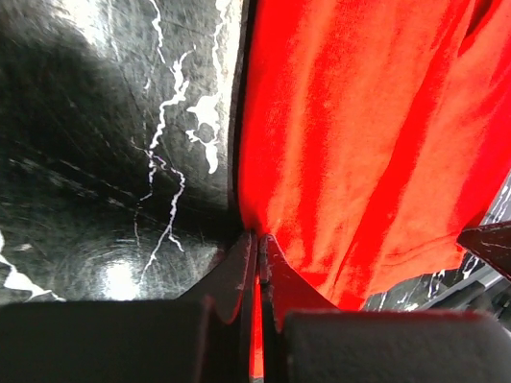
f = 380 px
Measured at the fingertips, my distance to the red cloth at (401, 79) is 9 cm.
